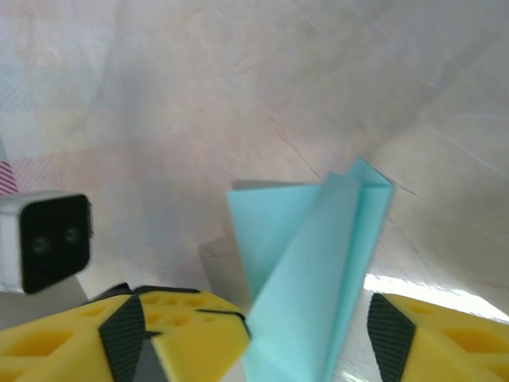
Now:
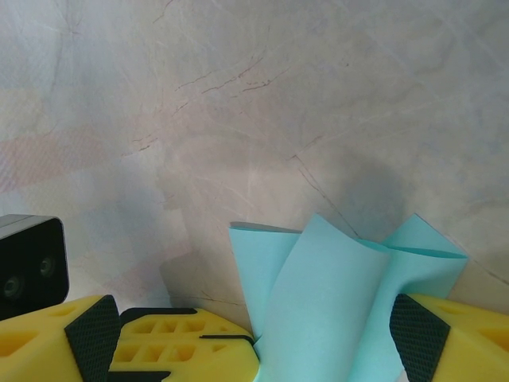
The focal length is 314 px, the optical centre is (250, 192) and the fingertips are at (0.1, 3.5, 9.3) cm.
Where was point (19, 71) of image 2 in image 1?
[75, 79]
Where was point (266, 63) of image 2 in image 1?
[252, 52]
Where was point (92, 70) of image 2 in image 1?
[131, 72]
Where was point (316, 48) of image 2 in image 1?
[282, 38]
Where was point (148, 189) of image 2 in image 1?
[168, 163]
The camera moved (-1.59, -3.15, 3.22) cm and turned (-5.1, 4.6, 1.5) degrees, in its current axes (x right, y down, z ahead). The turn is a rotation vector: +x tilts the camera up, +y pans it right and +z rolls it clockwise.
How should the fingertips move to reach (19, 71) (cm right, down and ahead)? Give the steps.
Match in image 1: (75, 79)
Lens distortion: small
Without the rotation = (75, 79) rotated by (5.1, -4.6, -1.5) degrees = (29, 45)
Shift in y = 45 - 71 = -26 px
Pixels from centre = 45 - 192 = -147 px
Depth = (focal length · move down - pixels from centre · move ahead) / shift = (314 · (-3.15) - (-147) · 3.22) / (-26) = (-989.1 - (-473.34)) / (-26) = -515.76 / (-26) = 19.8 cm
Right of the camera ≈ -14.8 cm
Down from the camera ≈ -7.7 cm
From the fingertips = (right, down, depth) - fingertips = (-14.8, -7.7, 19.8) - (0.1, 3.5, 9.3) = (-14.9, -11.2, 10.5) cm
Would the fingertips close on that exact spot? no
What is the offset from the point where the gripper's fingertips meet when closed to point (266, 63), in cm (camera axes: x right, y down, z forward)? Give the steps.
Match in image 1: (252, 52)
Lens distortion: small
Without the rotation = (252, 52) rotated by (5.1, -4.6, -1.5) degrees = (222, 17)
Shift in y = 17 - 63 = -46 px
Pixels from centre = 17 - 192 = -175 px
Depth = (focal length · move down - pixels from centre · move ahead) / shift = (314 · (-3.15) - (-175) · 3.22) / (-46) = (-989.1 - (-563.5)) / (-46) = -425.6 / (-46) = 9.3 cm
Right of the camera = (x - centre x) · depth / focal length = (266 - 250) · 9.3 / 314 = 0.5 cm
Down from the camera = (y - centre y) · depth / focal length = (63 - 192) · 9.3 / 314 = -3.8 cm
From the fingertips = (right, down, depth) - fingertips = (0.5, -3.8, 9.3) - (0.1, 3.5, 9.3) = (0.4, -7.3, 0.0) cm
Would the fingertips close on that exact spot? no
